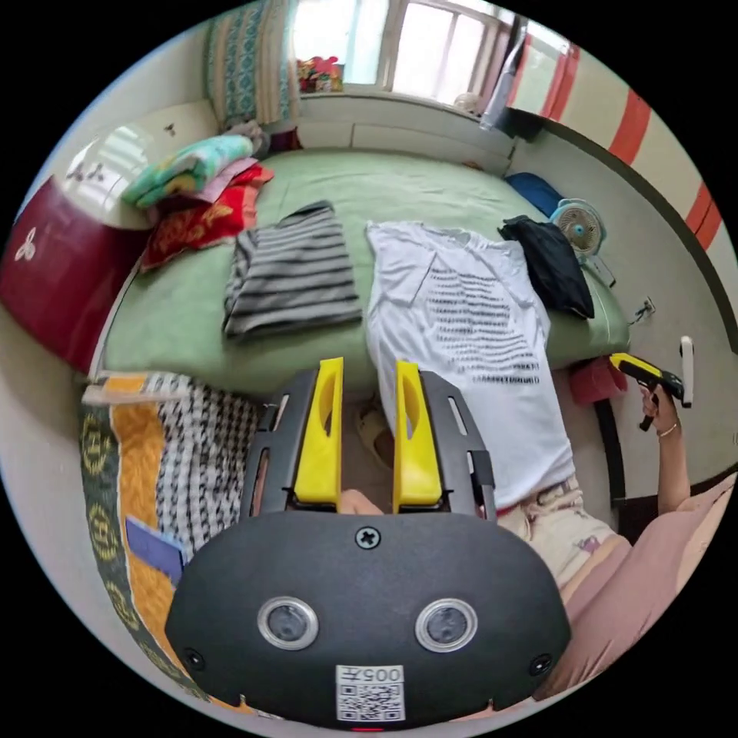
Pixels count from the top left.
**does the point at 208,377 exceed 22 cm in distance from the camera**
yes

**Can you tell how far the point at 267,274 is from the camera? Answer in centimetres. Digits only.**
40.2

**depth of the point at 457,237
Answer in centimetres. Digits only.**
65.6

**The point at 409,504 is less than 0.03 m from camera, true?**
no

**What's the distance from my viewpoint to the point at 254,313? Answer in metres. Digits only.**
0.391

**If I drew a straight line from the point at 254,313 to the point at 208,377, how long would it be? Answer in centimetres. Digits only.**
16.7

